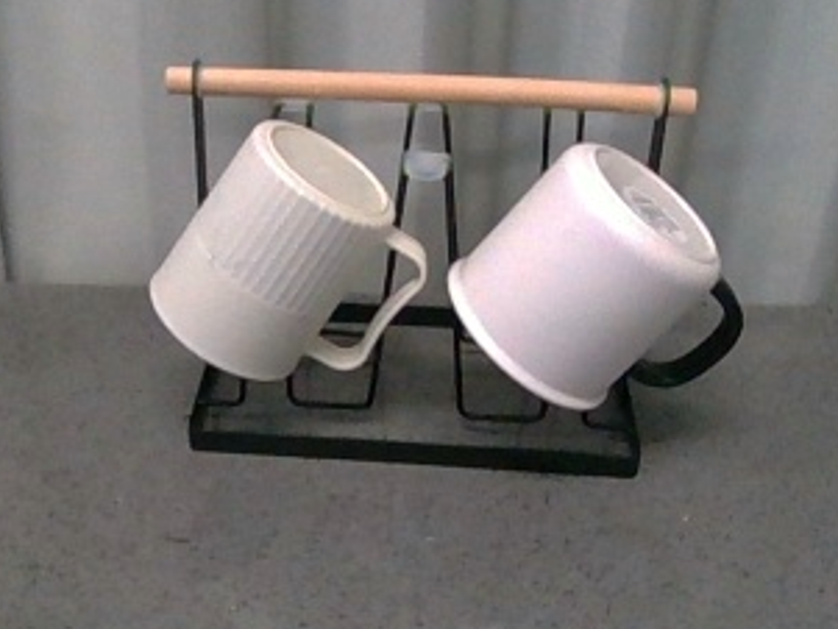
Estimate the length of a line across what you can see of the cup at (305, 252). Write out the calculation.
Actual size ≈ 11.3 cm
Edges: (226, 368), (365, 167)
Size in pixels = √((365 - 226)² + (368 - 167)²) = 244 px
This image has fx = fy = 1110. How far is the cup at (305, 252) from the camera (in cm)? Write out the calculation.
Distance = focal length × actual size / size in pixels = 1110 × 11.3 / 244 = 51.4 cm
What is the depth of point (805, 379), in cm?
61.9
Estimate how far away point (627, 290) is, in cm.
46.3
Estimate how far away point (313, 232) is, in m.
0.475
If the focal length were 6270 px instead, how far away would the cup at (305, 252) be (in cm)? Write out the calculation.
Distance = focal length × actual size / size in pixels = 6270 × 11.3 / 244 = 290.4 cm
